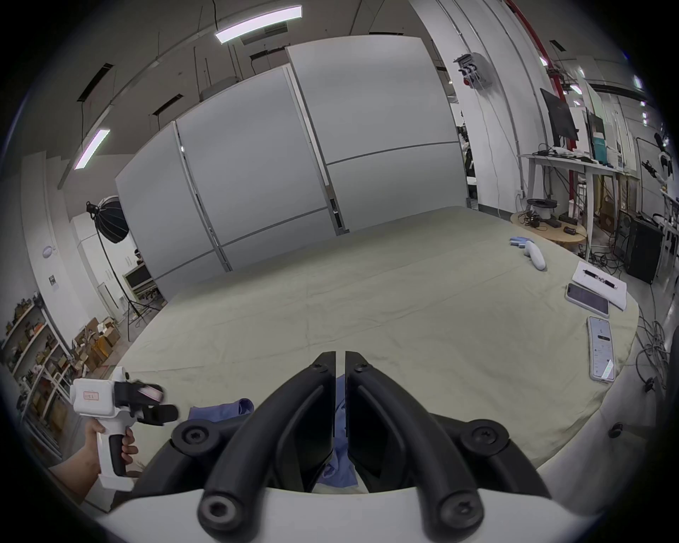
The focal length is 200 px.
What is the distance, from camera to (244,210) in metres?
1.398

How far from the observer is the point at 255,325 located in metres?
0.572

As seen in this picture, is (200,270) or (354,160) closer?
(354,160)

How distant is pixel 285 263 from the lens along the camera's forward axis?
0.995 m

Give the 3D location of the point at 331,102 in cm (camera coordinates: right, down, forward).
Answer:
(-5.6, -121.8, 110.9)

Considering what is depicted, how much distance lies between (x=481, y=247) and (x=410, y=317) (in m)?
0.417

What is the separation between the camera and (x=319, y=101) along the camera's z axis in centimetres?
110.0

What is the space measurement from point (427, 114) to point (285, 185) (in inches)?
50.35

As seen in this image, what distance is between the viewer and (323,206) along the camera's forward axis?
145.3 centimetres

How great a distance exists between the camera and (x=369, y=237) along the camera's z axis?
97.7 centimetres

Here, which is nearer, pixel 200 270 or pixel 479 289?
pixel 479 289

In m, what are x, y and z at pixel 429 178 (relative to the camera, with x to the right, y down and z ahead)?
(0.732, -0.756, 1.414)

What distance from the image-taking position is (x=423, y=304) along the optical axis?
1.504ft

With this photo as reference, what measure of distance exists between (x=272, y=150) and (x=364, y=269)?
1.175m

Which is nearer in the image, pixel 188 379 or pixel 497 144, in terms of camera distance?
pixel 188 379

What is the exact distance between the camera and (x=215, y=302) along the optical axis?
810 millimetres

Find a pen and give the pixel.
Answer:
(609, 284)

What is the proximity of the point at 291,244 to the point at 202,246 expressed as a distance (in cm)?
80.1
